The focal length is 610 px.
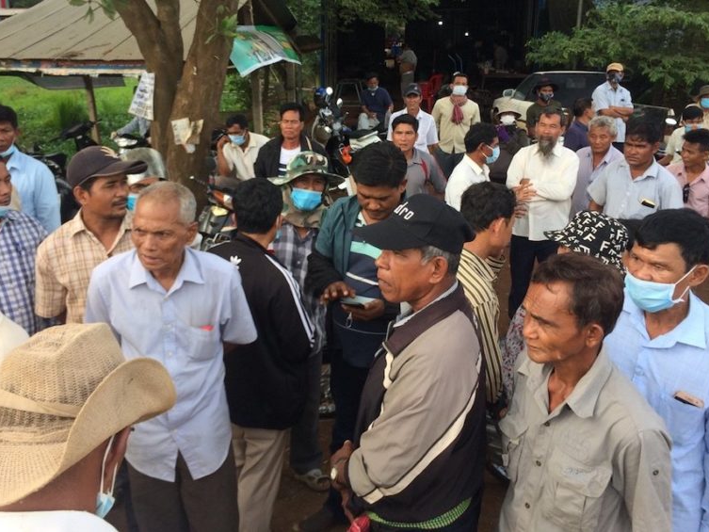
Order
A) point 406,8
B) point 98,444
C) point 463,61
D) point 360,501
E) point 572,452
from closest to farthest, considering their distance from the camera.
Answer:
point 98,444, point 572,452, point 360,501, point 406,8, point 463,61

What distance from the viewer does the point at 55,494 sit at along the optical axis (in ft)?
4.49

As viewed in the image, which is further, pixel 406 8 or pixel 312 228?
pixel 406 8

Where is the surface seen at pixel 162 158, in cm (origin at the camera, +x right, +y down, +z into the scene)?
(-133, -75, 416)

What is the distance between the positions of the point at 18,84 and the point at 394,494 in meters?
28.0

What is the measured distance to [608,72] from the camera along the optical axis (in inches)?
395

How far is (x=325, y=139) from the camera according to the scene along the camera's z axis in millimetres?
10886

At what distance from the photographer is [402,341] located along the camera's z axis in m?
2.17

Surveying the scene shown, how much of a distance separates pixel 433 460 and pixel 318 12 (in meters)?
15.9

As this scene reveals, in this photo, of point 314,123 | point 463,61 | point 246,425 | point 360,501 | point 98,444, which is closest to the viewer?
point 98,444

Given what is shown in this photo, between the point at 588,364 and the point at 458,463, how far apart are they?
571mm

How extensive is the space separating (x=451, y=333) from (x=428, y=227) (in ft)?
1.35

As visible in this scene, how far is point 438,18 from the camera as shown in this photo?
22632mm

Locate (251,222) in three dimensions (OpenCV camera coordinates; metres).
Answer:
(-0.54, -0.23, 3.14)

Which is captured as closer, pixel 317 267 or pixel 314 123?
pixel 317 267

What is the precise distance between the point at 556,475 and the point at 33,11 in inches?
451

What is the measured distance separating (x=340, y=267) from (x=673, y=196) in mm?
2920

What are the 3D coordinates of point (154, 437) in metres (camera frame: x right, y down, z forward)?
(-0.87, 0.75, 2.60)

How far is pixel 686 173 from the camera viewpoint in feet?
19.3

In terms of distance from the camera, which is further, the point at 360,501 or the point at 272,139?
the point at 272,139

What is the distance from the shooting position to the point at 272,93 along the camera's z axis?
1529 cm

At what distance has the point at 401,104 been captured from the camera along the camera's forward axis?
64.4 feet

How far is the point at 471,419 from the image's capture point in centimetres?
219
